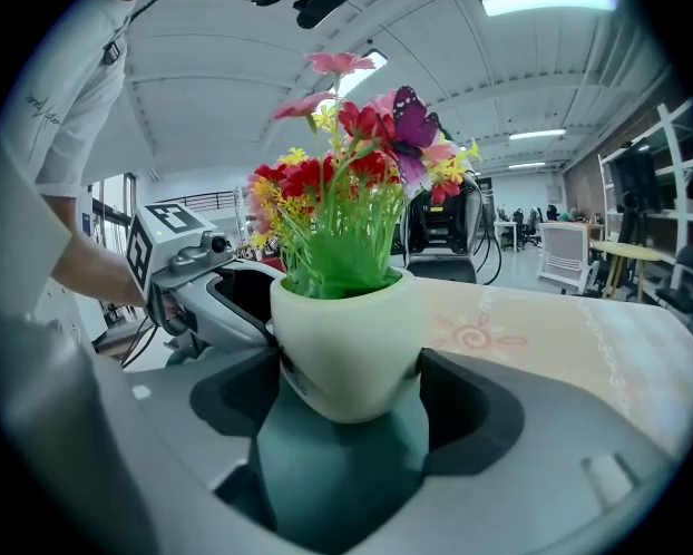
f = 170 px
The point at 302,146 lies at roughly 296.0 centimetres from the camera.
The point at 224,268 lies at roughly 15.9 centimetres from the camera.
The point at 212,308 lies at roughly 10.4 centimetres from the camera.
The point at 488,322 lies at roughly 17.5 centimetres from the camera.
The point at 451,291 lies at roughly 28.5 centimetres from the camera.
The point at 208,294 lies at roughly 11.3 centimetres from the camera.
